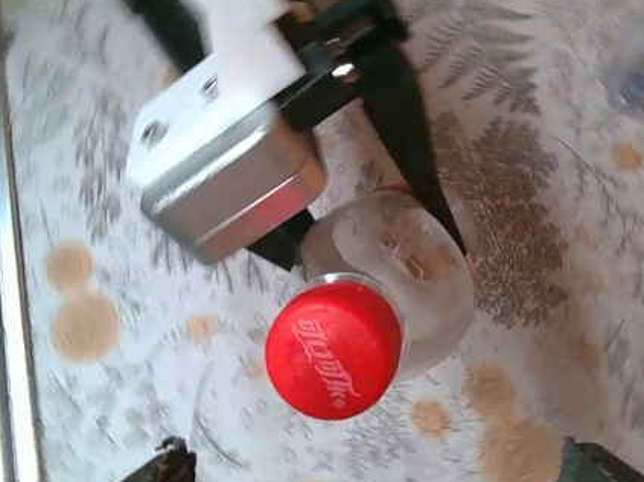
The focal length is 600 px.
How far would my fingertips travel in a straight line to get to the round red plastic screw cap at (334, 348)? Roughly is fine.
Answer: It's 0.04 metres.
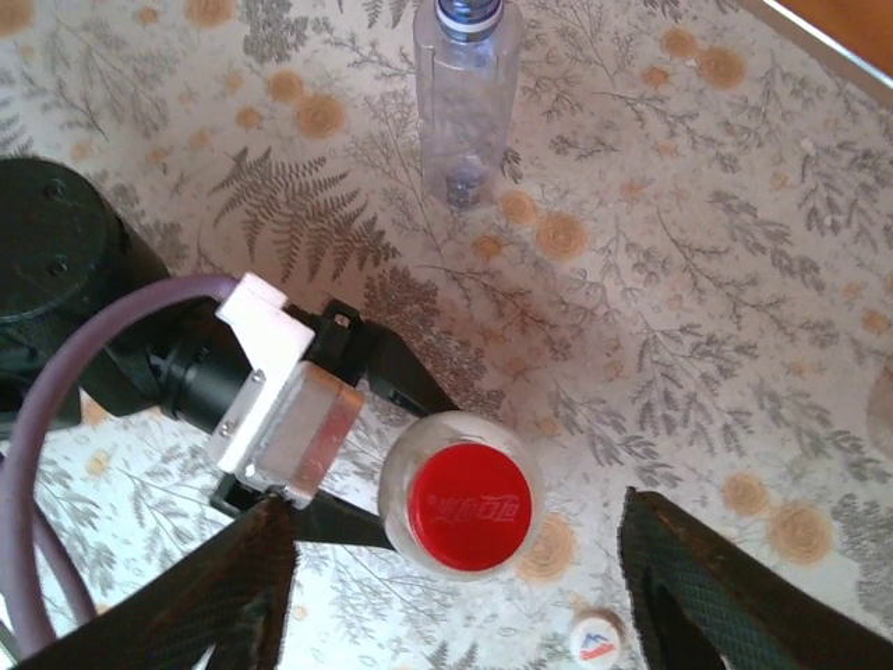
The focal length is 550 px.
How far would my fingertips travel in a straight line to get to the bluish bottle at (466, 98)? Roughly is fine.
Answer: It's 0.25 metres.
